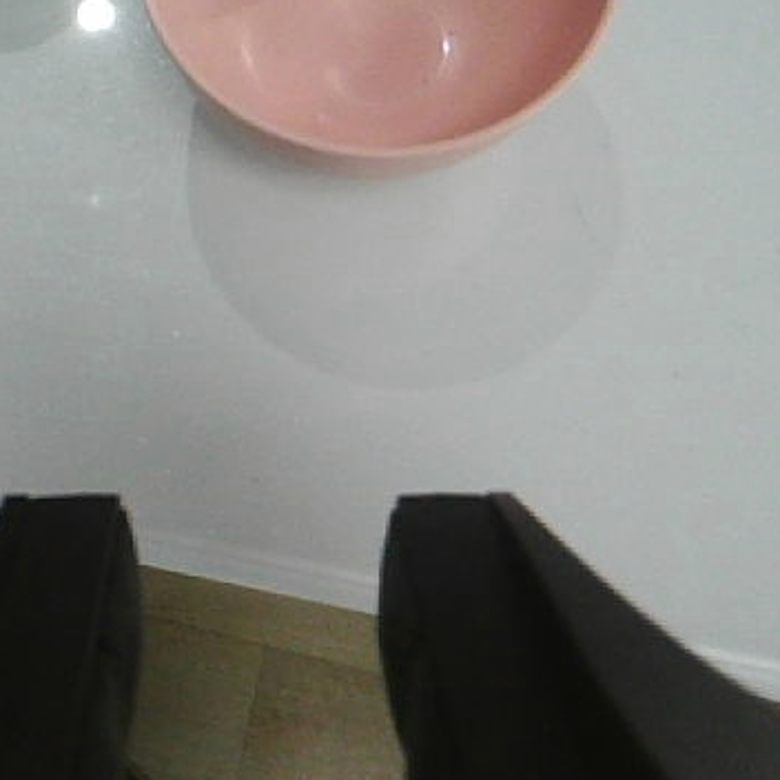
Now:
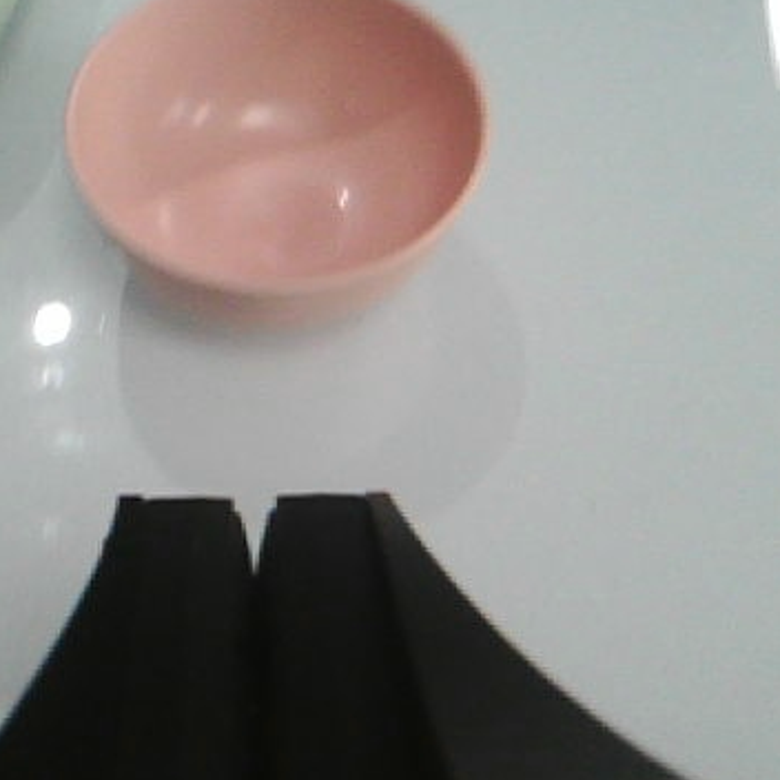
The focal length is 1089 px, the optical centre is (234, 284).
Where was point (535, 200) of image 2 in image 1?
[642, 32]
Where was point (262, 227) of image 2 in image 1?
[345, 48]
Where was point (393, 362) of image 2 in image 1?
[472, 208]
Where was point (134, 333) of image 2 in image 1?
[202, 158]
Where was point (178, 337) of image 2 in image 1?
[249, 166]
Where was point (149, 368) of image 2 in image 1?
[218, 198]
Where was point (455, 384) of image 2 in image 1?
[535, 236]
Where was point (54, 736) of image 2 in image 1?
on the gripper
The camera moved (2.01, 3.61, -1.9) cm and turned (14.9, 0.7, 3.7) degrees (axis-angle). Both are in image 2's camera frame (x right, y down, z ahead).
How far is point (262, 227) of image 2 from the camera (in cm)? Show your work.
In image 1: (345, 48)
Lens distortion: small
Without the rotation = (345, 48) rotated by (-14.9, -0.7, -3.7) degrees = (323, 329)
Disparity in y = 329 - 227 = 102 px
Pixels from centre = 329 - 284 = 45 px
Depth = (focal length * move down - pixels from centre * move ahead) / disparity = (1089 * 3.61 - 45 * (-1.9)) / 102 = (3931.29 - (-85.5)) / 102 = 4016.79 / 102 = 39.4 cm
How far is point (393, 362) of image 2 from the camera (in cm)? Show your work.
In image 1: (472, 208)
Lens distortion: small
Without the rotation = (472, 208) rotated by (-14.9, -0.7, -3.7) degrees = (465, 478)
Disparity in y = 478 - 362 = 116 px
Pixels from centre = 478 - 284 = 194 px
Depth = (focal length * move down - pixels from centre * move ahead) / disparity = (1089 * 3.61 - 194 * (-1.9)) / 116 = (3931.29 - (-368.6)) / 116 = 4299.89 / 116 = 37.1 cm
